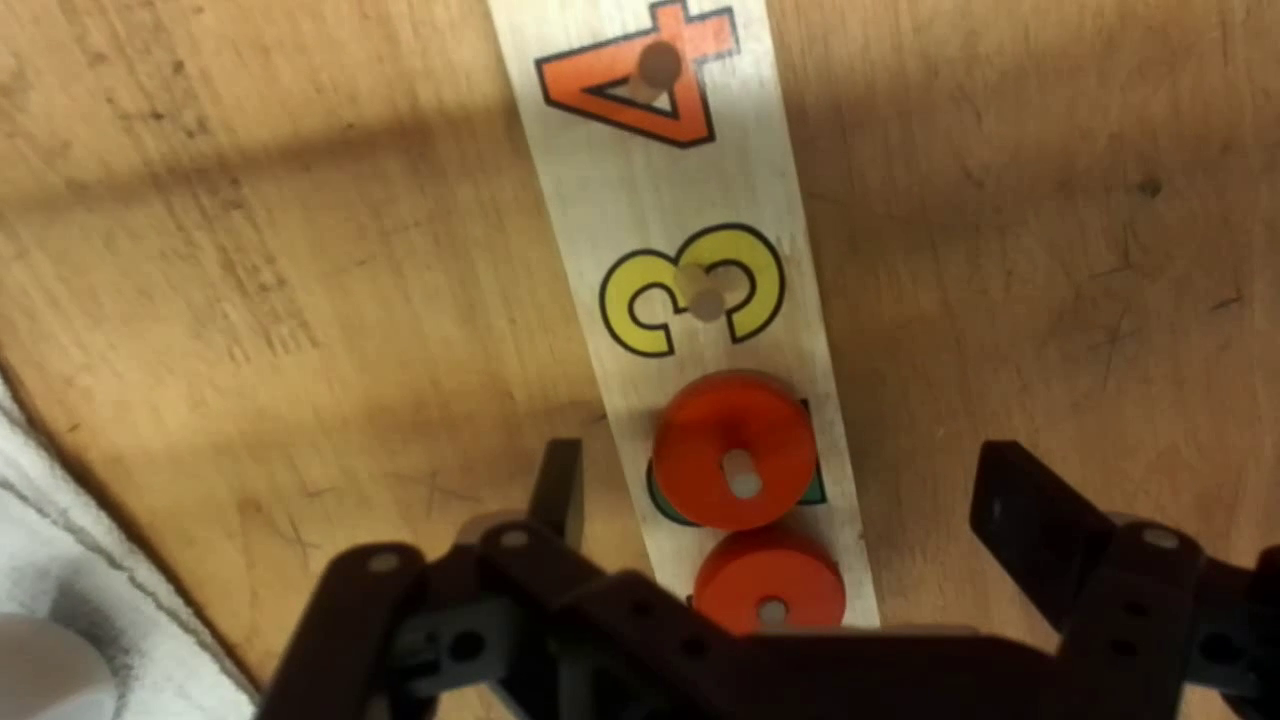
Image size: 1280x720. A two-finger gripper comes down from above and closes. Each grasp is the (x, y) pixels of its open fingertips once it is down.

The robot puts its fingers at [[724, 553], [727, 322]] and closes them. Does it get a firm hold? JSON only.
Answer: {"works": true}

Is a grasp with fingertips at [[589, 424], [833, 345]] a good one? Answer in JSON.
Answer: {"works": false, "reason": "slips"}

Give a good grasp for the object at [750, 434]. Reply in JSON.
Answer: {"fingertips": [[612, 481], [849, 403]]}

